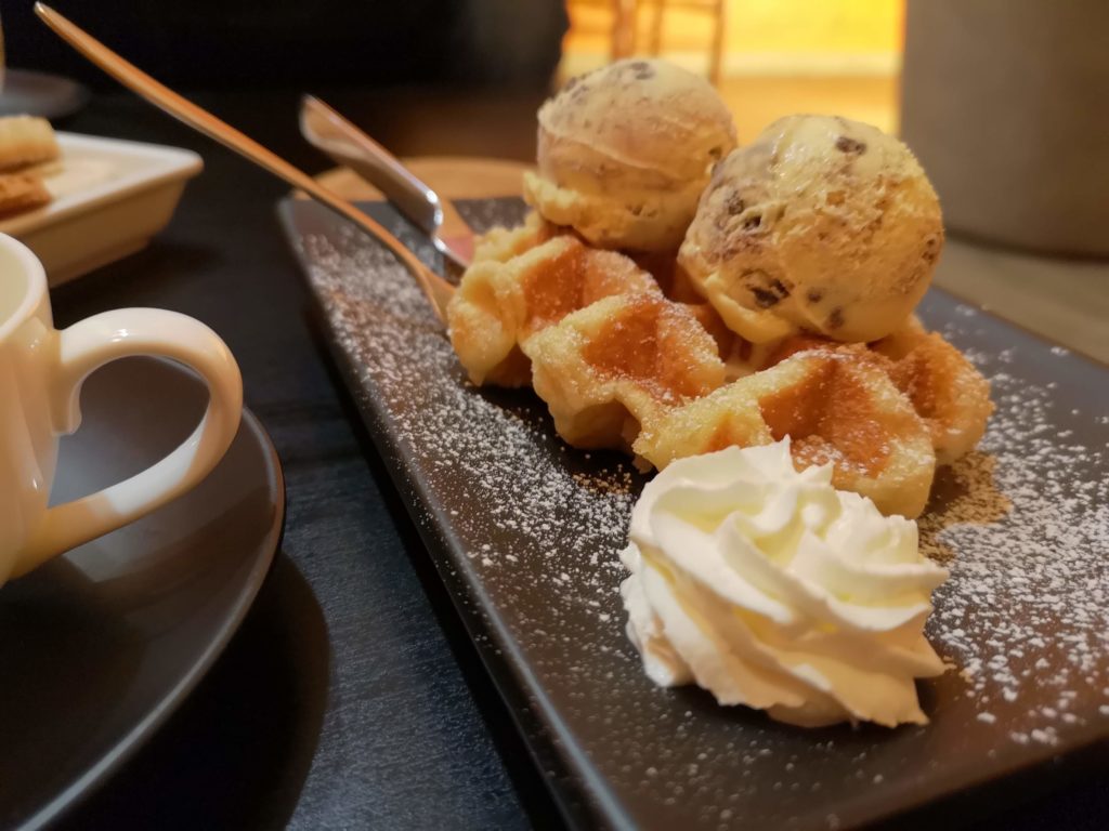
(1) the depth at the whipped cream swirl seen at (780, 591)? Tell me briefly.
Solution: Close to 20.4cm.
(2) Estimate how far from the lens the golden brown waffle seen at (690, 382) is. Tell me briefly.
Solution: I'd say 26.2cm.
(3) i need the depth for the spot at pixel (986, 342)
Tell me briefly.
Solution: 32.1cm from the camera.
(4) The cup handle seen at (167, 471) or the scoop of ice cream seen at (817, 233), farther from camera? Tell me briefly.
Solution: I think the scoop of ice cream.
